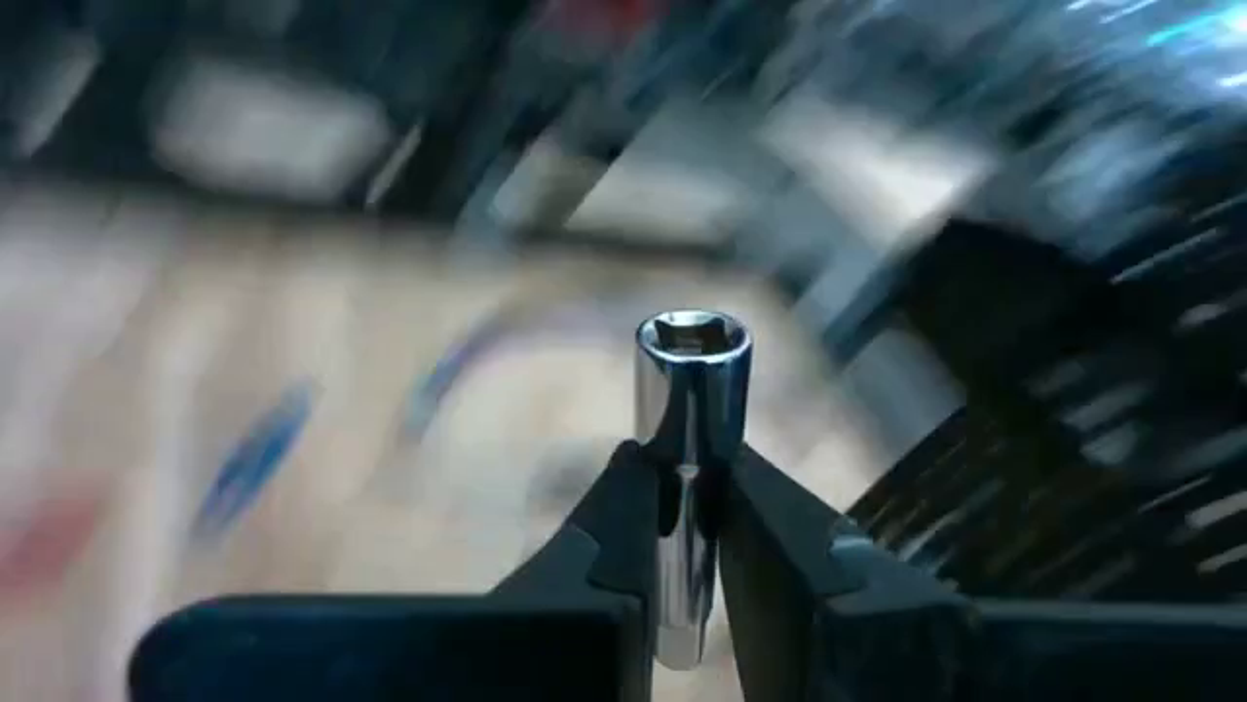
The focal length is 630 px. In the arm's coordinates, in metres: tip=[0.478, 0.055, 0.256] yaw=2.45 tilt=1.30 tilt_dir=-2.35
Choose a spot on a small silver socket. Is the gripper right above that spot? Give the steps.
Small silver socket: pixel (694, 422)
Where the gripper would land: (687, 459)
Error right in the picture ≈ -0.008 m
Error up in the picture ≈ -0.013 m (measured in the arm's xy plane; from this camera angle, the point appears above the landing spot)
Picture right, in the arm's axes = (cos(yaw), sin(yaw)) = (cos(2.45), sin(2.45)) = (-0.770, 0.638)
Picture up, in the arm's axes = (-sin(yaw), cos(yaw)) = (-0.638, -0.770)
Move = error right · picture right + error up · picture up = -0.008 · (-0.770, 0.638) + (-0.013) · (-0.638, -0.770) = (0.014, 0.005) m
New position = tip + move = (0.478, 0.055) + (0.014, 0.005) = (0.492, 0.060) m
Length of the move = √(0.014² + 0.005²) = 0.015 m
Lined up (within 0.02 m)? 0.015 < 0.02, so yes
